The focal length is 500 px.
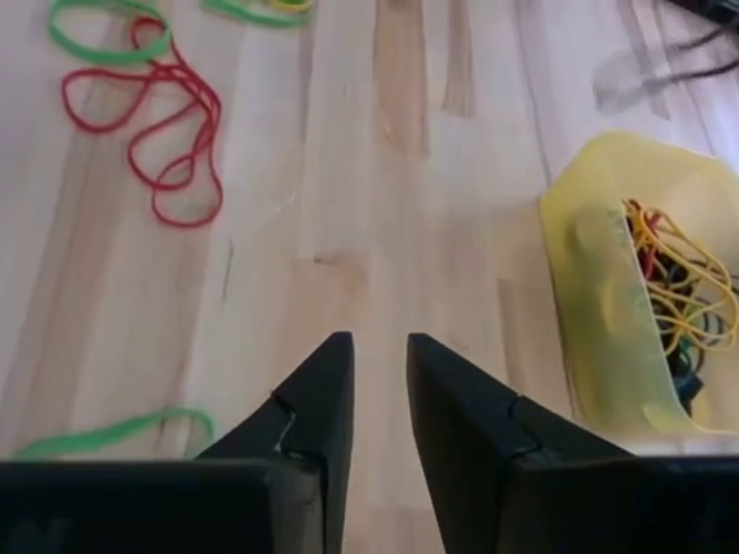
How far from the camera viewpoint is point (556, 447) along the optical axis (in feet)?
0.21

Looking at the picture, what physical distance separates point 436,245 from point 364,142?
0.08 metres

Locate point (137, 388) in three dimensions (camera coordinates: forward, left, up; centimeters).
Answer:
(21.6, 10.2, -4.9)

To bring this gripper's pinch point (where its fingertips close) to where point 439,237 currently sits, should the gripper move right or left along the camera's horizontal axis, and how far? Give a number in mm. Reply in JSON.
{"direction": "right", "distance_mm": 39}

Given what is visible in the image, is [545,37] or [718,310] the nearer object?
[718,310]

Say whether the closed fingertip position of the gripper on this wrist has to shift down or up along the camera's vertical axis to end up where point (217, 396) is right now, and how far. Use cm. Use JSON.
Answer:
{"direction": "down", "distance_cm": 3.7}

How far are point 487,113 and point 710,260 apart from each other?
0.18 metres

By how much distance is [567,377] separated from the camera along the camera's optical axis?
314 mm

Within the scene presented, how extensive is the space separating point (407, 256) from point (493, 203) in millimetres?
87

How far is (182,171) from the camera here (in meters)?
0.27

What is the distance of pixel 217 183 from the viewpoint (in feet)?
0.89

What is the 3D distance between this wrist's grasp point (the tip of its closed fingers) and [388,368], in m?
0.16

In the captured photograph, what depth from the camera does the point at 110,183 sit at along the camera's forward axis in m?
0.25

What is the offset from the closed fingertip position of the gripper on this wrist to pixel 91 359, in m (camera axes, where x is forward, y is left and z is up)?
(0.103, 0.126, -0.018)

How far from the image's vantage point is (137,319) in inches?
8.93

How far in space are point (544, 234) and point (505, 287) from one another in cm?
6.0

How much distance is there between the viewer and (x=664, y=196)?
0.37 m

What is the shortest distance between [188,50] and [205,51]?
1.0cm

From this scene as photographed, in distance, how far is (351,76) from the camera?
34.4cm

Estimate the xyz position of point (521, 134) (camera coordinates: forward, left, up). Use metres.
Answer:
(0.391, -0.116, 0.110)

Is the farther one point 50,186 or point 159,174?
point 159,174

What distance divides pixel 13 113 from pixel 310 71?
0.17 metres

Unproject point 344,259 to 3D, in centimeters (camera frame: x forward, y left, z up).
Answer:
(28.4, 1.5, 1.0)

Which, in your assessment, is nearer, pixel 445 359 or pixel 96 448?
pixel 445 359

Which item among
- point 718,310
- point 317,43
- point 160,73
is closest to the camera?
point 160,73

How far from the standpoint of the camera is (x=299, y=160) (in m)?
0.30

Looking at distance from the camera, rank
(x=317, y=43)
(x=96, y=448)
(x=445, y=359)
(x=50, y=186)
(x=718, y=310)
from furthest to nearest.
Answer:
1. (x=317, y=43)
2. (x=718, y=310)
3. (x=50, y=186)
4. (x=96, y=448)
5. (x=445, y=359)
